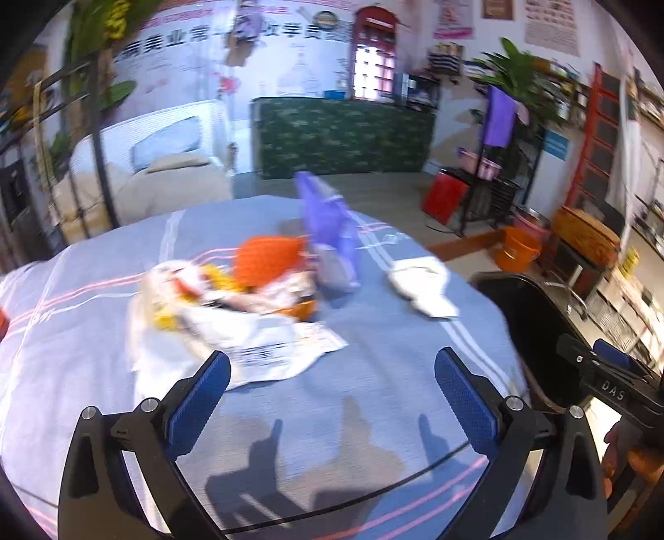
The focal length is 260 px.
> From the camera, how far is the spot at pixel (144, 345)?
around 19.7 centimetres
> From the camera, how far is the spot at pixel (211, 434)?
around 14.2 centimetres
> From the camera, how far is the spot at pixel (385, 195)?
around 188.4 centimetres
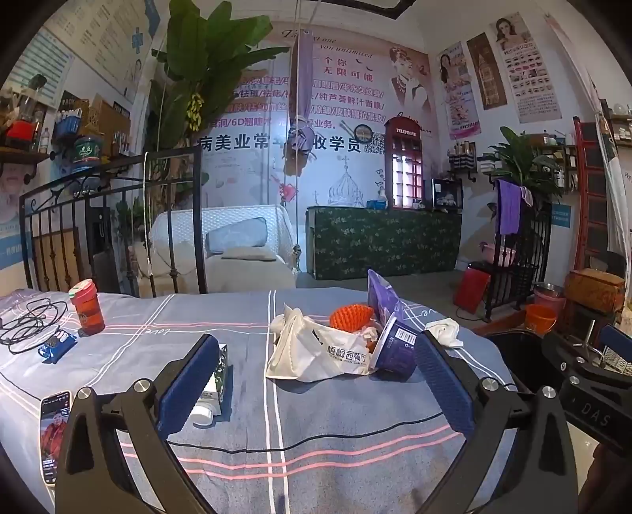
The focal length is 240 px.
> From the camera, how far is the spot at pixel (461, 159)?
around 236.7 centimetres
> From the camera, how far is the spot at pixel (357, 256)?
around 241.0 centimetres
> From the camera, how far is the spot at pixel (245, 117)?
around 224.3 centimetres
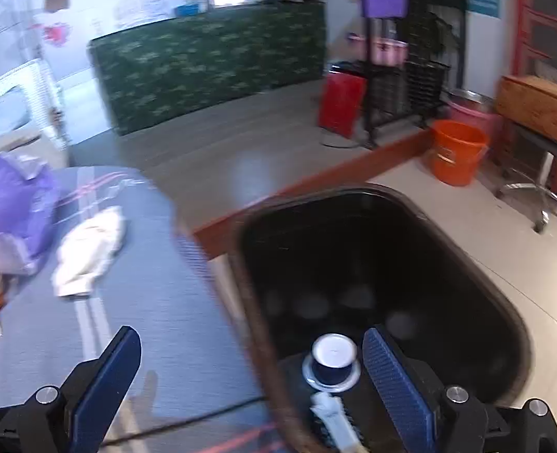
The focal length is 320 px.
> From the camera, how far is the spot at pixel (268, 130)?
around 170.1 centimetres
> From the camera, how far is the spot at pixel (334, 81)?
around 150.0 centimetres
> From the camera, how far is the spot at pixel (261, 56)?
around 220.3 centimetres
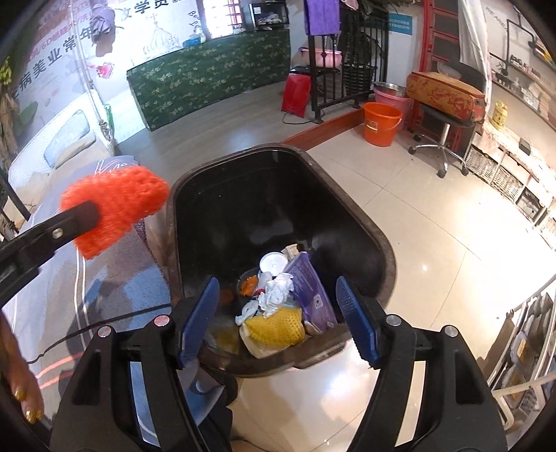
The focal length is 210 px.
> From the camera, how far is the spot at pixel (144, 274)?
around 16.7 centimetres
> From the camera, how far is the spot at pixel (99, 209)?
around 10.0 centimetres
> From the camera, how far is the spot at pixel (427, 157)?
around 121.2 centimetres
